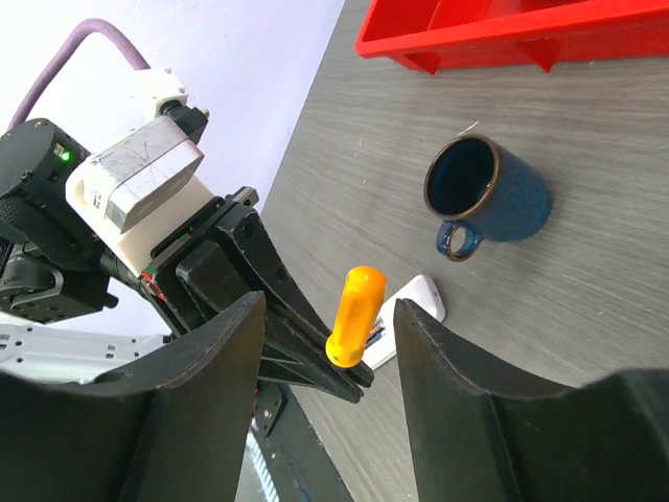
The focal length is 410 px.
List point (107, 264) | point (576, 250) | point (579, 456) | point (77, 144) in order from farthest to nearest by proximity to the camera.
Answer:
point (576, 250)
point (107, 264)
point (77, 144)
point (579, 456)

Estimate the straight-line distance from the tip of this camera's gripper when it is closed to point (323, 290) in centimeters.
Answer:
39.0

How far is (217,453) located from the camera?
0.09 m

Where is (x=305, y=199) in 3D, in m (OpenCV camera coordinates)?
(-0.047, -0.080, 0.643)

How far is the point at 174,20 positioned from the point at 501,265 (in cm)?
64.3

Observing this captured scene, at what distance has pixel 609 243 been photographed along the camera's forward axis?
0.879 ft

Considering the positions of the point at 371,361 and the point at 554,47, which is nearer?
the point at 554,47

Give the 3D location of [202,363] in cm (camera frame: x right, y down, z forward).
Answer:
(-2.6, 2.2, 8.1)

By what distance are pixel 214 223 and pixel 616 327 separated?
0.25m

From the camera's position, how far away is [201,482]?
7.7cm

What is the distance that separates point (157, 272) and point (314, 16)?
715 millimetres

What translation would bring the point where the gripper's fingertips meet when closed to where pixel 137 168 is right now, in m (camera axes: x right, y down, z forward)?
(-0.074, -0.049, 0.008)

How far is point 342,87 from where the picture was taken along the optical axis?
63.7 cm

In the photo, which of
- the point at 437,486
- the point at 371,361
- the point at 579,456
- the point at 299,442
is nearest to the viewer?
the point at 579,456

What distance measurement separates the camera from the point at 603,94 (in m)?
0.30

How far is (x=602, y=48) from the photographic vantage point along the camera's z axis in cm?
27.7

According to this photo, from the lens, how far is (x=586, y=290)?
0.892 ft

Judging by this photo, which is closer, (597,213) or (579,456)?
(579,456)

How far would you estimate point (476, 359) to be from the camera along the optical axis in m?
0.09

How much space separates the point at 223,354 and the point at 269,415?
0.51 meters

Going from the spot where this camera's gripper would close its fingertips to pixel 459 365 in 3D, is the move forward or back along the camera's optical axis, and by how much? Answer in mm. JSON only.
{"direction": "back", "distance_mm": 69}

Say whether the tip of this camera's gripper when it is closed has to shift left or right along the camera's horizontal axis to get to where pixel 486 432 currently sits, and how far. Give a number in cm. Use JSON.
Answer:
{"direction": "right", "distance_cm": 2.4}

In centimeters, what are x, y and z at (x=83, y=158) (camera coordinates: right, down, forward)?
(-13.5, -4.9, 21.6)

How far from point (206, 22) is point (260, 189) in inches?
11.97

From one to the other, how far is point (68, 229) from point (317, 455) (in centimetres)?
36.2

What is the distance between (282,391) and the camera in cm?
54.5

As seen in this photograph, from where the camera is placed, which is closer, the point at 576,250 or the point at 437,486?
the point at 437,486
